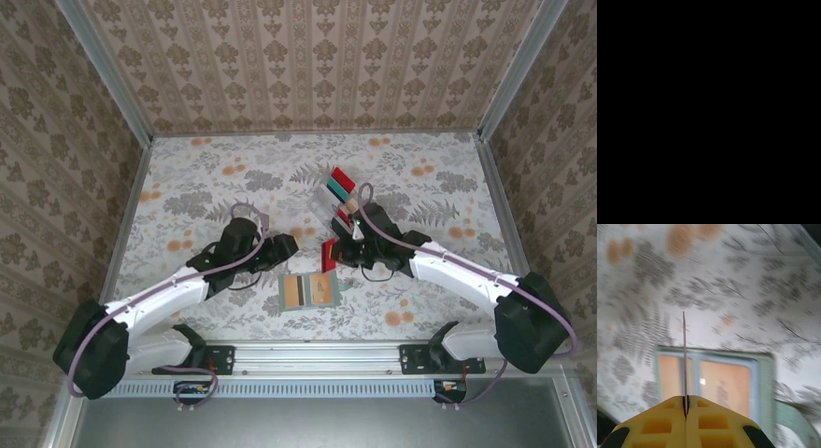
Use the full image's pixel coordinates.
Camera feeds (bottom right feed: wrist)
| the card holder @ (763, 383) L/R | Right |
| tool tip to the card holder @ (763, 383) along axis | 6 cm |
